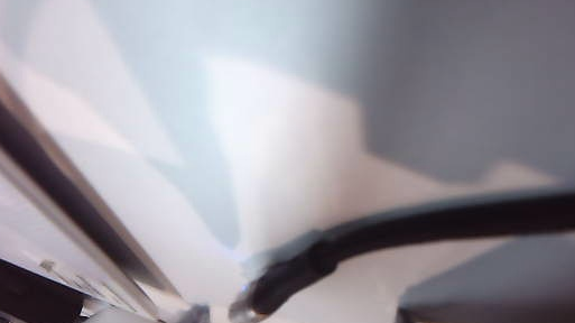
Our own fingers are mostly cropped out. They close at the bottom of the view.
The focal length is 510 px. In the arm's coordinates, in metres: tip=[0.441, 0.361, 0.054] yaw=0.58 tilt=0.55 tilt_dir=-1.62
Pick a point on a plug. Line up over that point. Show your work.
Plug: pixel (248, 304)
Where the gripper would land: (301, 306)
Gap right in the picture: about -0.010 m
Gap up in the picture: about -0.003 m
Picture right, in the arm's axes = (cos(yaw), sin(yaw)) = (cos(0.58), sin(0.58)) = (0.836, 0.548)
Picture up, in the arm's axes = (-sin(yaw), cos(yaw)) = (-0.548, 0.836)
Move = gap right * picture right + gap up * picture up = -0.010 * (0.836, 0.548) + (-0.003) * (-0.548, 0.836) = (-0.007, -0.008) m
New position = tip + move = (0.441, 0.361) + (-0.007, -0.008) = (0.434, 0.353) m
Length of the move = sqrt((-0.007)^2 + (-0.008)^2) = 0.011 m
Lined up already (within 0.02 m)? 0.011 < 0.02, so yes
